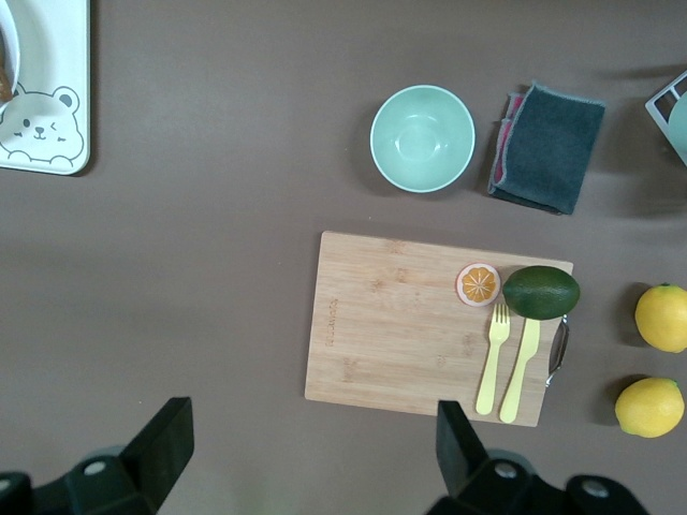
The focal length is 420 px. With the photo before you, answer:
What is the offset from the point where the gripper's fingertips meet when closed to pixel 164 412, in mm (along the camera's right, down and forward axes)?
(-49, -9, -28)

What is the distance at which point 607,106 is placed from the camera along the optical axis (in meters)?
0.512

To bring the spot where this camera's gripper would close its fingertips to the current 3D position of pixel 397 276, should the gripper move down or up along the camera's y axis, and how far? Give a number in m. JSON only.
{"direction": "up", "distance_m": 0.037}

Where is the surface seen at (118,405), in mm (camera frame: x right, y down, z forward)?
(-336, 215, 608)

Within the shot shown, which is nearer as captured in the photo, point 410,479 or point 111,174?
point 111,174

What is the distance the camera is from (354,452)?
1.982ft

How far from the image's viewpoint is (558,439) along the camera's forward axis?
589mm

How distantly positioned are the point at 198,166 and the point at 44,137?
207 mm

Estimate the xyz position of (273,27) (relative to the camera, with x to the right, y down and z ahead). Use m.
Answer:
(-0.091, -0.289, 0.513)

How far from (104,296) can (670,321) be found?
0.743 meters

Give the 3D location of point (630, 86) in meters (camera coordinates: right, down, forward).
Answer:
(0.351, -0.213, 0.507)

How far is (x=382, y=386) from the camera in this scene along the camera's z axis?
1.886 feet

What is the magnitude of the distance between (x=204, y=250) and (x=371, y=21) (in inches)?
14.30

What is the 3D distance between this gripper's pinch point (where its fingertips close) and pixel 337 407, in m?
0.455

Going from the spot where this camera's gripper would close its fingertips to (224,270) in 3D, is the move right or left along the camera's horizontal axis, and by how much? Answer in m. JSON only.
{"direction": "left", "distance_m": 0.155}

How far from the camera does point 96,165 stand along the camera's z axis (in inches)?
21.68

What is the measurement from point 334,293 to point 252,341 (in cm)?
13.8

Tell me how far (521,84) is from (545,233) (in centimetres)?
19.1

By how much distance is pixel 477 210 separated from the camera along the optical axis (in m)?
0.540

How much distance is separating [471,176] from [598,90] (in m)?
0.184

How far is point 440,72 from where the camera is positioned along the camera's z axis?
51.3 centimetres

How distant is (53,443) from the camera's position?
2.042 feet

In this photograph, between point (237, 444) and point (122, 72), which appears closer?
point (122, 72)

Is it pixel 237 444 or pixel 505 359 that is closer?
pixel 505 359

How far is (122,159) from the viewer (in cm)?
54.8
